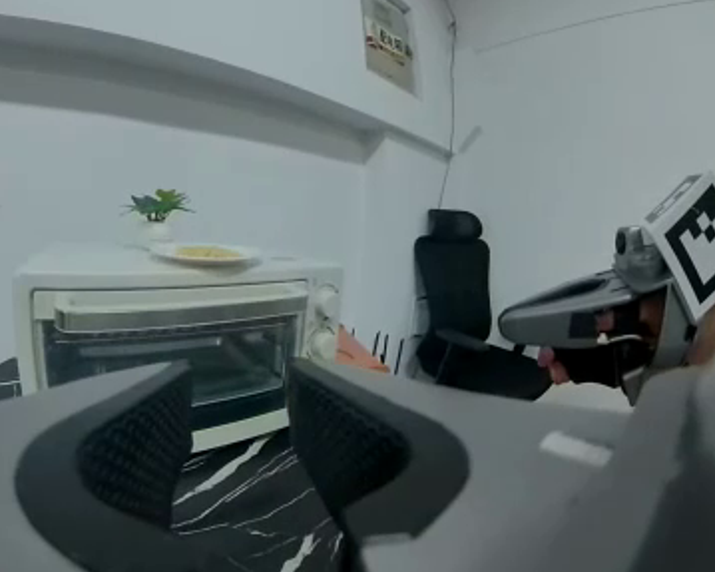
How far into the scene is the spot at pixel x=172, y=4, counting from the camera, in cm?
43.4 cm.
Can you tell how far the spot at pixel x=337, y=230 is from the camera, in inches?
Roughly 49.9 in.
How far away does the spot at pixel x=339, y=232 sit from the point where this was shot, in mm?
Somewhere near 1282 mm.
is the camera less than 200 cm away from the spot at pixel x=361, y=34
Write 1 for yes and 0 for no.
1
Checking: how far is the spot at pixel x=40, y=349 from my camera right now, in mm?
The depth is 189 mm.
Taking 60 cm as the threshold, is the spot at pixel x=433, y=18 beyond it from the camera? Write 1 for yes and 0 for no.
1
